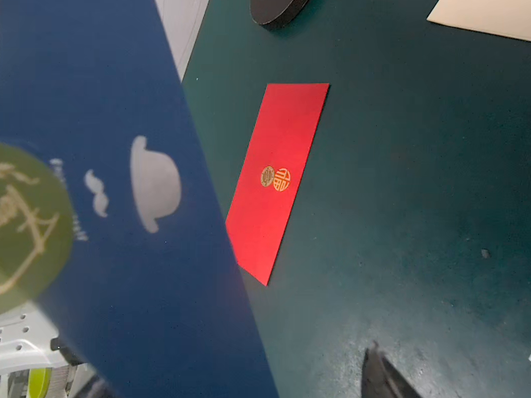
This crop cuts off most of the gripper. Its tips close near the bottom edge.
the red card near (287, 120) sideways correction: 5.8cm to the right.
gripper advance to level with the red card: 33.0cm.
